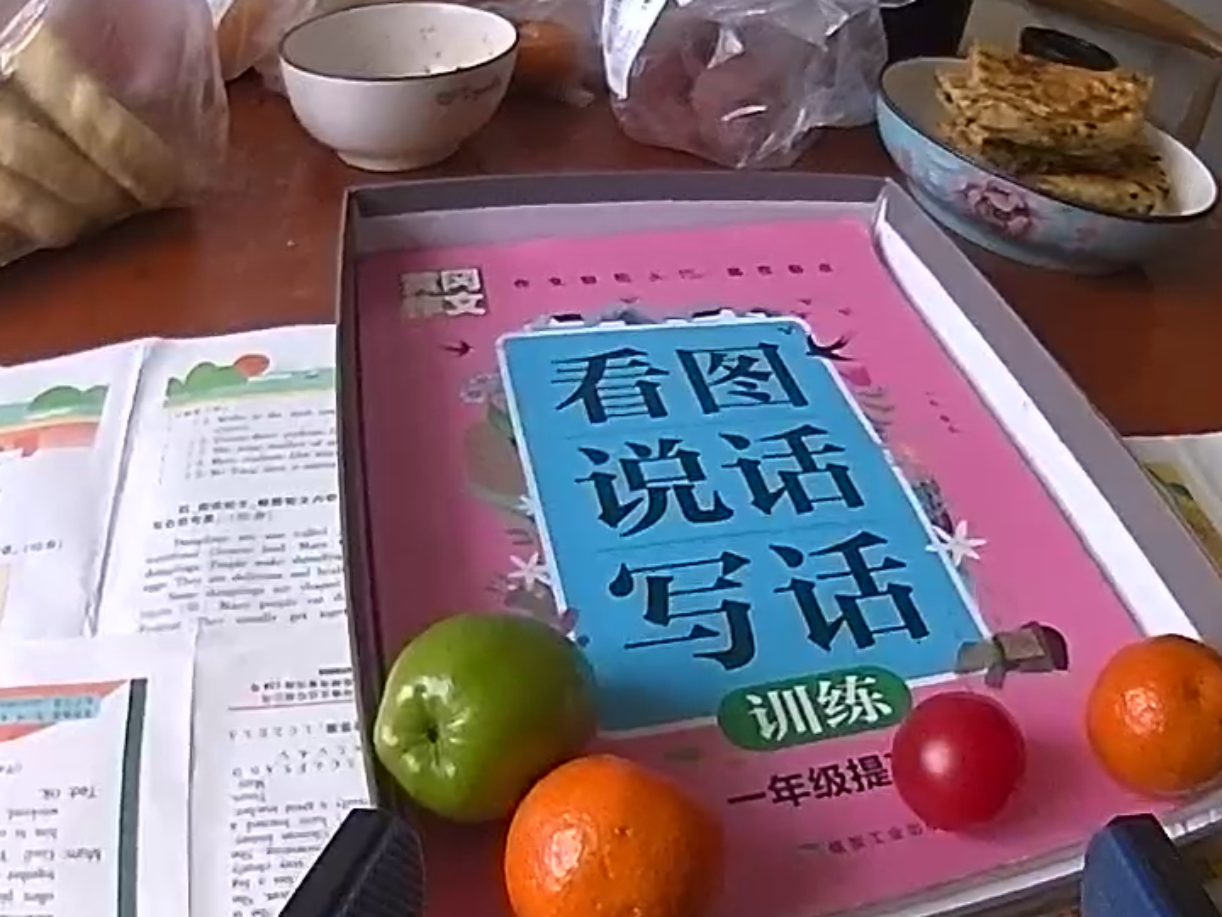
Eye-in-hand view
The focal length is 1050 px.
1. Compared with the orange near 610,855, is the tomato near 958,754 further right or left in the photo?
right
2. The green apple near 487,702 stays where it is. Does the tomato near 958,754 need to be moved left or right to reach it?
left
3. Quick check: is the tomato near 958,754 less than 0.016 m wide?
nope
4. Vertically in the frame, which direction is the green apple from the orange near 610,855: down or up?
up
